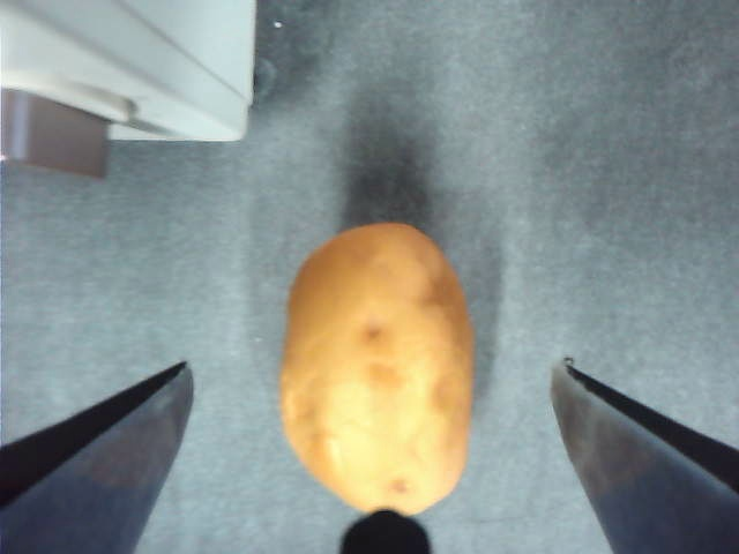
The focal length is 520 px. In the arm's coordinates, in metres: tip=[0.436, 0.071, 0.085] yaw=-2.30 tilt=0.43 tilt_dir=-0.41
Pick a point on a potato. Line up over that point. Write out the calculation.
Potato: at (380, 364)
Going straight down, the gripper lands at: (385, 367)
Error right in the image ~ -0.001 m
Error up in the image ~ 0.001 m
Image right, in the arm's axes = (cos(yaw), sin(yaw)) = (cos(-2.30), sin(-2.30)) = (-0.666, -0.746)
Image up, in the arm's axes = (-sin(yaw), cos(yaw)) = (0.746, -0.666)
Move = error right * image right + error up * image up = -0.001 * (-0.666, -0.746) + 0.001 * (0.746, -0.666) = (0.001, 0.000) m
Goal = tip + move = (0.436, 0.071) + (0.001, 0.000) = (0.437, 0.071) m
Length of the move = sqrt(0.001**2 + 0.000**2) = 0.001 m
Already lined up (within 0.02 m)? 0.001 < 0.02, so yes
